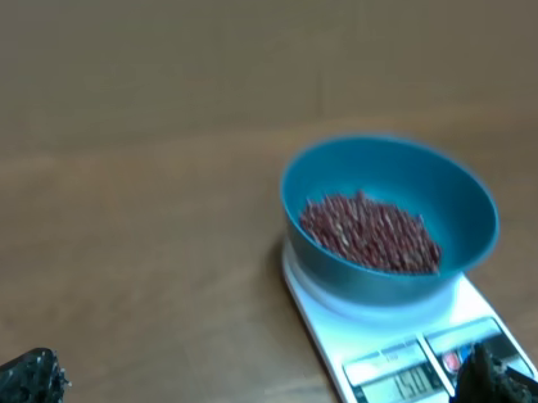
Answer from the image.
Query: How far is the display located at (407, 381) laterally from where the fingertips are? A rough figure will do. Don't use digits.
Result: four inches right
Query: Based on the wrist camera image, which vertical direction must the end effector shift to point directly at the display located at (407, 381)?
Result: down
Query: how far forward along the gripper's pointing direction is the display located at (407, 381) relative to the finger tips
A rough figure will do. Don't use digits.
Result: six inches
